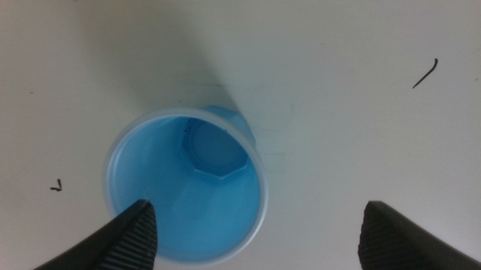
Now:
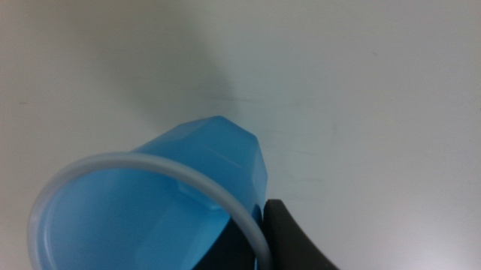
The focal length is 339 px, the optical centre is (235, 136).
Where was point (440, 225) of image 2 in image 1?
[385, 192]
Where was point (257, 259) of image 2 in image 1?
on the gripper
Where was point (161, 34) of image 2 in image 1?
[144, 33]
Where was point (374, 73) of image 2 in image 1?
[320, 61]
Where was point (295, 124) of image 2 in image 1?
[257, 106]
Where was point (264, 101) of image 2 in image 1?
[231, 88]
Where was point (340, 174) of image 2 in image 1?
[297, 149]
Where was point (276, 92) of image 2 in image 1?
[241, 80]
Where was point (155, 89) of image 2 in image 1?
[139, 80]
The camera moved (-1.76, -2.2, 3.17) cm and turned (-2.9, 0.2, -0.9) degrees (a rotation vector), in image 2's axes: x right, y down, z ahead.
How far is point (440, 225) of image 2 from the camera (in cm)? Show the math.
Same point in image 1: (385, 192)
Lens distortion: small
Without the rotation = (385, 192) rotated by (2.9, -0.2, 0.9) degrees = (382, 177)
Parallax in x = 382 - 440 = -58 px
Pixels from centre = 382 - 235 = 147 px
Depth = (focal length * move right - pixels from centre * move ahead) / parallax = (339 * (-1.76) - 147 * 3.17) / (-58) = (-596.64 - 465.99) / (-58) = -1062.63 / (-58) = 18.3 cm
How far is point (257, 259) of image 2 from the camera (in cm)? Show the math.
Same point in image 1: it moves with the camera, so can't triangulate
Depth: about 9.1 cm
